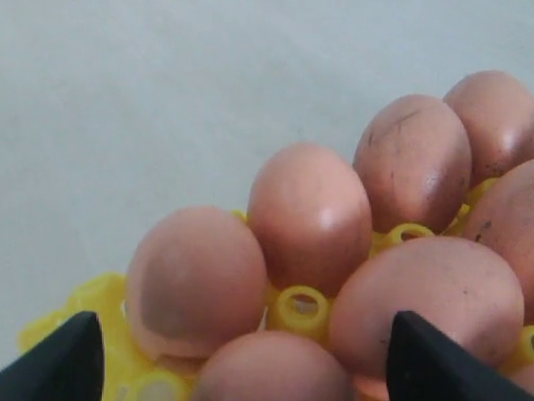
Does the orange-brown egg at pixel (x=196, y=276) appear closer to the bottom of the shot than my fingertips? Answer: no
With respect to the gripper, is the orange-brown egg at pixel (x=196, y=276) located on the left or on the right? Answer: left
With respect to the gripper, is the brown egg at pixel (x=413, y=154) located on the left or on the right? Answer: right
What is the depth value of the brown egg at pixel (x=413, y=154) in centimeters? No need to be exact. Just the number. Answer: 18
